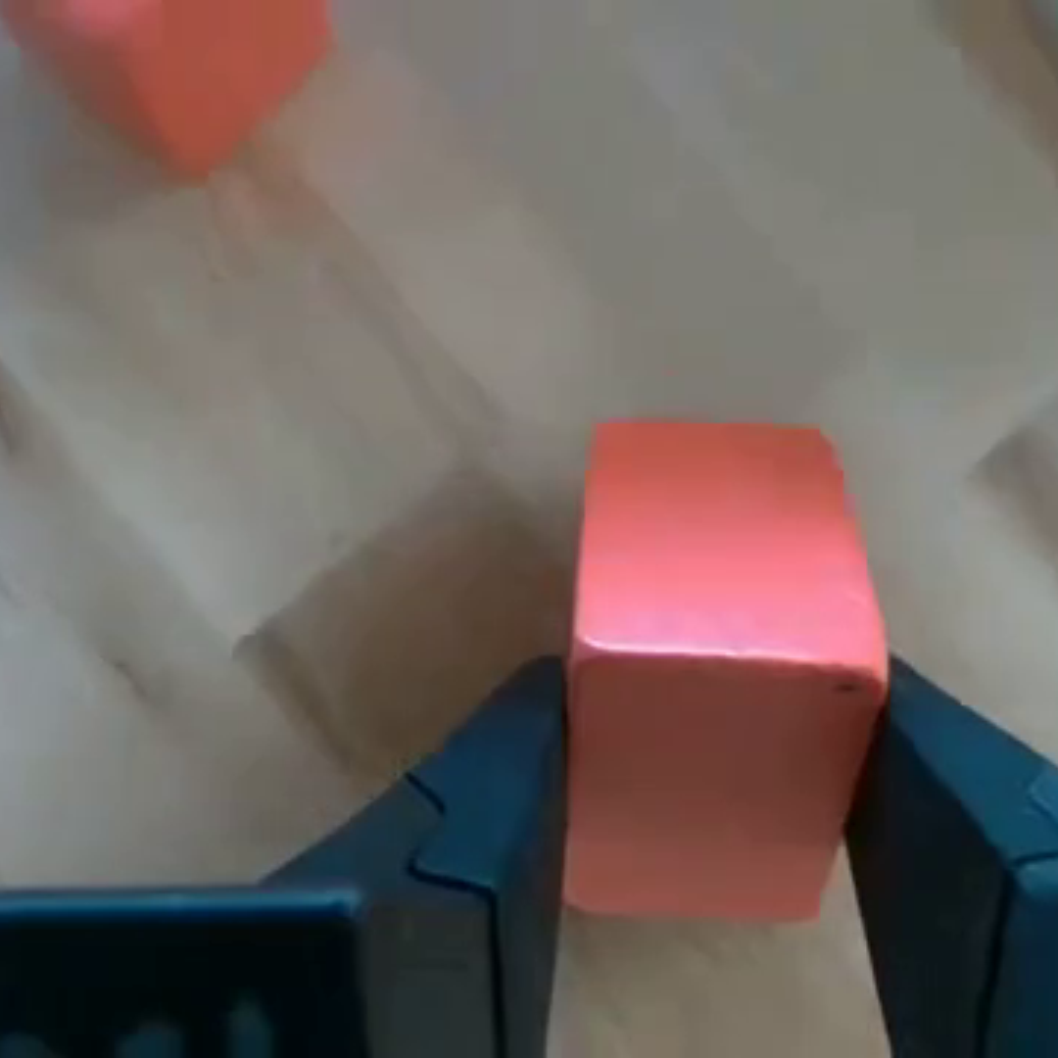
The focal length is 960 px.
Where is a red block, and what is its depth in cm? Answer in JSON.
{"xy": [724, 695], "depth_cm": 8.7}
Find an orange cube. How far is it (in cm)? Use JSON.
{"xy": [183, 69], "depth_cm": 10.5}
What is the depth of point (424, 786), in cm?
7.4
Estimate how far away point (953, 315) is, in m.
0.137
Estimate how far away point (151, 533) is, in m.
0.118
